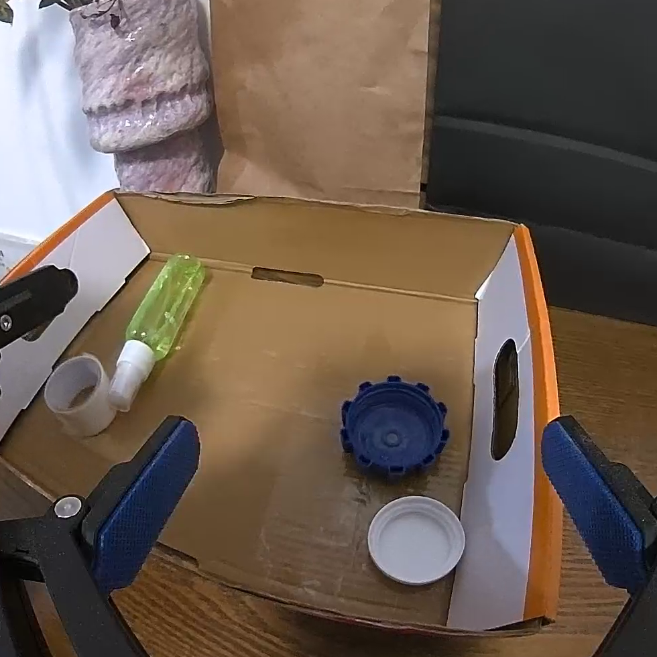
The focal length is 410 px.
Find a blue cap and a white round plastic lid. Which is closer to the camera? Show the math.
Blue cap: pixel (394, 430), depth ≈ 19.8 cm
White round plastic lid: pixel (416, 539), depth ≈ 15.5 cm
Depths: 15.5 < 19.8
Closer to the camera: white round plastic lid
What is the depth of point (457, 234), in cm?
25.2
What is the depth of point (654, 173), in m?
0.210
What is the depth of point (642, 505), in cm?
6.2
